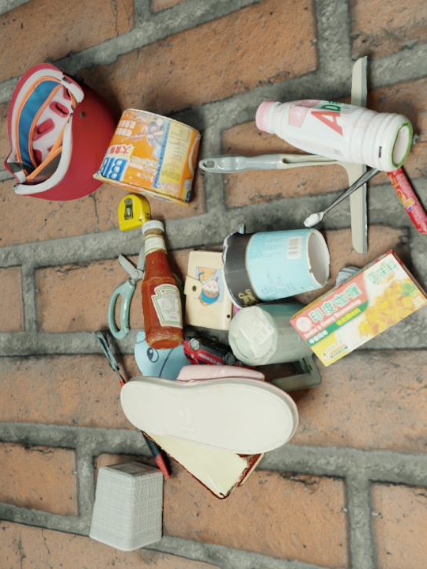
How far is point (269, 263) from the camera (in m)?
0.917
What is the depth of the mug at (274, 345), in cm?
96.7
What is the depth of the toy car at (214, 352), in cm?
106.5
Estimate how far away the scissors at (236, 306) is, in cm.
104.8
